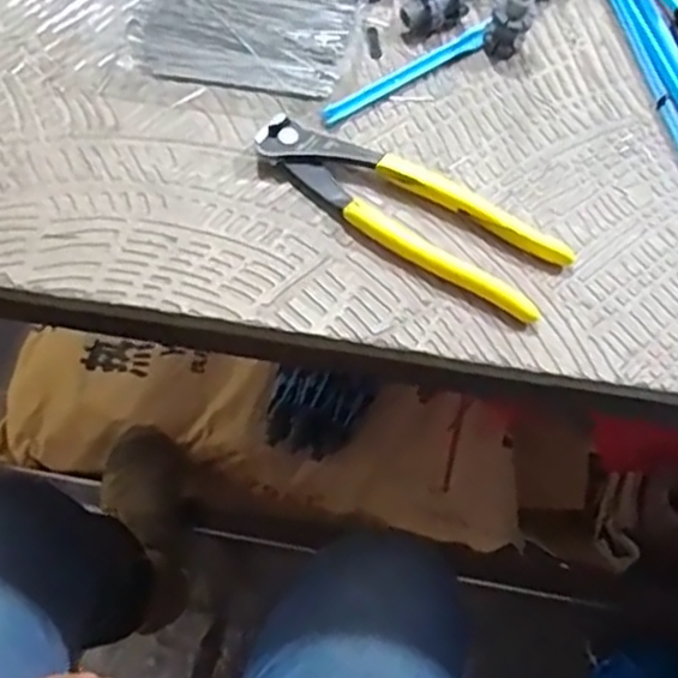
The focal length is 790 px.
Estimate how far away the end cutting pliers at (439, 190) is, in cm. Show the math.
Edges: (282, 113), (565, 266)
True size across the line of sight ≈ 16.0 cm
Size in pixels = sqrt((565 - 282)^2 + (266 - 113)^2) = 322 px
Distance from the camera = focal length * true size / size in pixels = 790 * 16.0 / 322 = 39.3 cm
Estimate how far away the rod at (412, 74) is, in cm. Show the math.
Edges: (321, 120), (486, 32)
True size across the line of sight ≈ 10.4 cm
Size in pixels = sqrt((486 - 321)^2 + (120 - 32)^2) = 187 px
Distance from the camera = focal length * true size / size in pixels = 790 * 10.4 / 187 = 43.9 cm
